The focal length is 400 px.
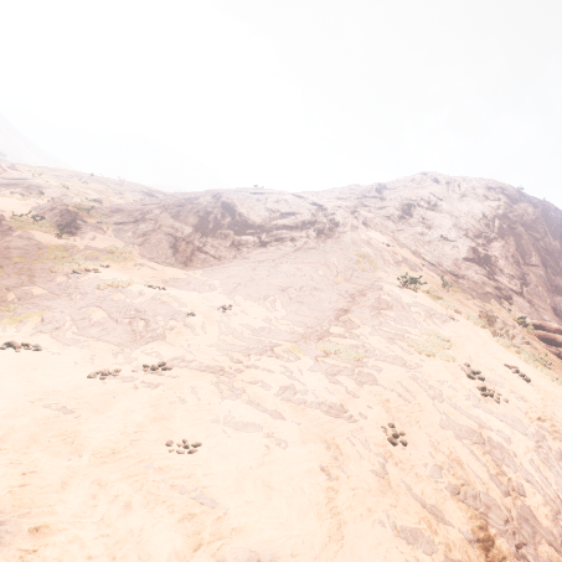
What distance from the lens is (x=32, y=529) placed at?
4306 mm

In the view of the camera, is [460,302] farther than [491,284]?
No

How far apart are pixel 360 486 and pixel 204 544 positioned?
235cm

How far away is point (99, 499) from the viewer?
15.8 feet

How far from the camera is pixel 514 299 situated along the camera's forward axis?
24.2 m

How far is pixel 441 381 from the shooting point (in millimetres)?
9404

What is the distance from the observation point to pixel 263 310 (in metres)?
14.1

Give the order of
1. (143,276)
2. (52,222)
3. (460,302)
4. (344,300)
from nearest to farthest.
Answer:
(344,300)
(143,276)
(460,302)
(52,222)

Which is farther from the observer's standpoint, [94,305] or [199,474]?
[94,305]

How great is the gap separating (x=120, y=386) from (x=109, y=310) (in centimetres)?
498

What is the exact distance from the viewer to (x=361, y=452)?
6.51 metres

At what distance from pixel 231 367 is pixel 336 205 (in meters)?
16.5

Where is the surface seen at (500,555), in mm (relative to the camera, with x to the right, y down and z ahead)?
(3064, 3809, 5340)

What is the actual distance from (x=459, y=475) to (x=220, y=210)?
21.4 m

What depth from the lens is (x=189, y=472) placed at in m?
5.47

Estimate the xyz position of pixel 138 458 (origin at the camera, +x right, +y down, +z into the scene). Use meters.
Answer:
(-1.88, 2.38, 5.66)

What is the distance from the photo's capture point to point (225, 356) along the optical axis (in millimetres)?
10221

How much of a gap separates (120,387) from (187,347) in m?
2.93

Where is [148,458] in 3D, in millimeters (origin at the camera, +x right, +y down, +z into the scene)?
(-1756, 2390, 5654)

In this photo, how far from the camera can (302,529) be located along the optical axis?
4.86 metres

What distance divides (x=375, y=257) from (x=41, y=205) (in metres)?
21.8

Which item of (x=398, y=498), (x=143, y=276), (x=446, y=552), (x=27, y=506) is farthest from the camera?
(x=143, y=276)
